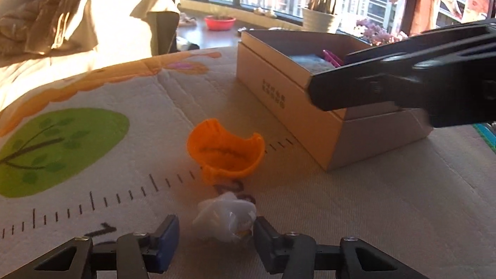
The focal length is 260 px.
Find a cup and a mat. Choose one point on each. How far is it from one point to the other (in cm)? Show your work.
Cup: at (226, 153), depth ≈ 20.3 cm
Mat: at (108, 173), depth ≈ 20.3 cm
Difference in the image plane ≈ 9.7 cm
Depth difference = 20.3 − 20.3 = 0.0 cm
Distance = √(difference in the image plane² + depth difference²) = √(9.7² + 0.0²) = 9.7 cm
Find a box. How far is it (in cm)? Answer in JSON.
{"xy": [314, 122], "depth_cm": 21.1}
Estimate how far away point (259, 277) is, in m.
0.141
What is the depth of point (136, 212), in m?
0.175
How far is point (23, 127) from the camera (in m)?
0.254
